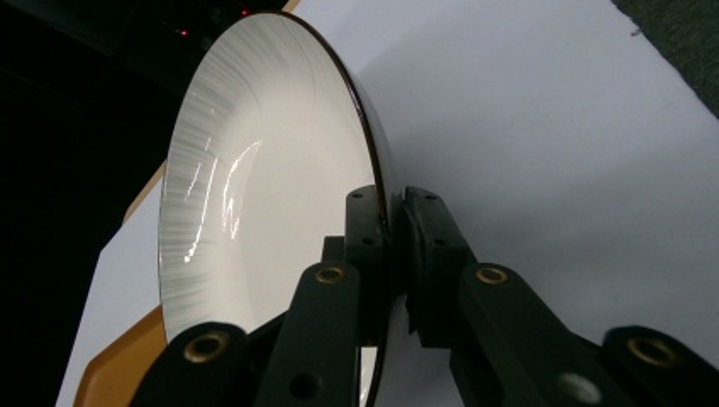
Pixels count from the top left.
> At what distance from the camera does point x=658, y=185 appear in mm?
approximately 102 mm
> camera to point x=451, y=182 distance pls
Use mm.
approximately 153 mm
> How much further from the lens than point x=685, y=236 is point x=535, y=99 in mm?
approximately 43 mm
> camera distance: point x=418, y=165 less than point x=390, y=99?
yes
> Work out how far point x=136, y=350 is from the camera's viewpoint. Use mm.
approximately 360 mm
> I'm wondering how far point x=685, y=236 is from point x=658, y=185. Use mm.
approximately 16 mm
